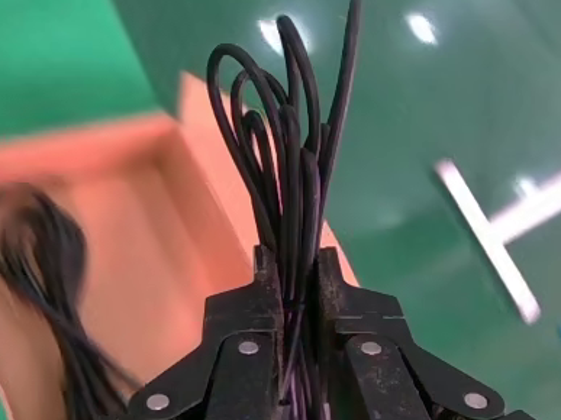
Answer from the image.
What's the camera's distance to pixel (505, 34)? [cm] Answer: Its depth is about 199.9 centimeters.
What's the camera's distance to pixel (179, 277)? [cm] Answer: Its depth is about 46.3 centimeters.
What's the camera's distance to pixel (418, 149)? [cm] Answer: Its depth is about 161.4 centimeters.
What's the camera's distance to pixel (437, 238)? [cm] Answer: Its depth is about 148.2 centimeters.
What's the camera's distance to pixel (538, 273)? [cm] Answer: Its depth is about 158.2 centimeters.
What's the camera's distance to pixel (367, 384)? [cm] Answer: Its depth is about 10.3 centimeters.
